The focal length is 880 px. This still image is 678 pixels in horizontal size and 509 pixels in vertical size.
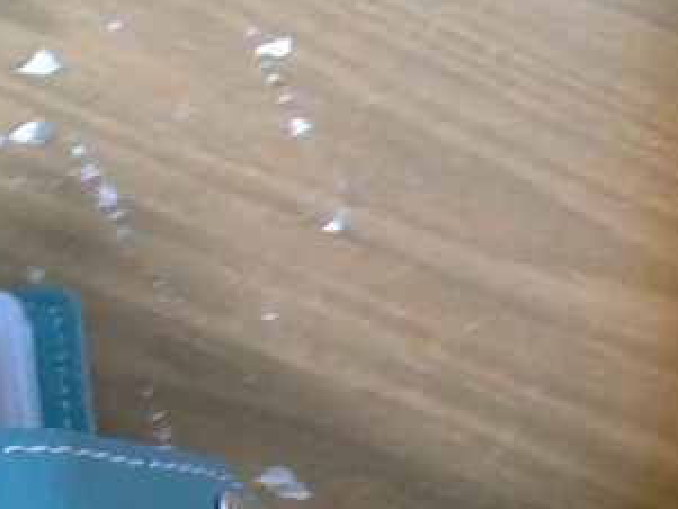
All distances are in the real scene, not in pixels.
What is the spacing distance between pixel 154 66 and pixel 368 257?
57 mm

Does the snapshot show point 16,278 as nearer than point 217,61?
Yes

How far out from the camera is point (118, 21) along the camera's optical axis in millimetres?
177

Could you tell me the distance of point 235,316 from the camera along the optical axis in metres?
0.155

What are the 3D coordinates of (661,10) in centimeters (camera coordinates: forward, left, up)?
(19.2, -6.7, 5.1)

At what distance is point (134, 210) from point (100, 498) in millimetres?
83

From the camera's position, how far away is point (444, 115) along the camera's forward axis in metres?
0.176

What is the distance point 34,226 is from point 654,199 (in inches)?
4.58

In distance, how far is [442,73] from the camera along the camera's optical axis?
0.180 meters

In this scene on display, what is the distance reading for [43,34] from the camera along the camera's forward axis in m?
0.174

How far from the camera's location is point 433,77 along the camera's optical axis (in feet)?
0.589

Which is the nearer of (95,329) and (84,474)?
(84,474)

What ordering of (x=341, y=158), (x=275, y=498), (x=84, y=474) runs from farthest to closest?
(x=341, y=158) > (x=275, y=498) > (x=84, y=474)

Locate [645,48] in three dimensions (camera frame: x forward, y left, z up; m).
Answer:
(0.188, -0.063, 0.042)

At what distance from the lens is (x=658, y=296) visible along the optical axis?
16.5cm

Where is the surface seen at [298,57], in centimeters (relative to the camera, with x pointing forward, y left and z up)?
(17.8, 0.8, 3.8)

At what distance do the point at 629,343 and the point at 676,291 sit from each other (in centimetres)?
1.5

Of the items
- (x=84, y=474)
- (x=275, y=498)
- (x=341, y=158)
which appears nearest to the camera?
(x=84, y=474)

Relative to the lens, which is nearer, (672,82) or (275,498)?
(275,498)

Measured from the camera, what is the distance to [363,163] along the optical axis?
6.69 inches

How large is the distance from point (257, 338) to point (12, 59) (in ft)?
0.242

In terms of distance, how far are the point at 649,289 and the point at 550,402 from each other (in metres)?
0.030

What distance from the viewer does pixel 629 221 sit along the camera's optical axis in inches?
6.72
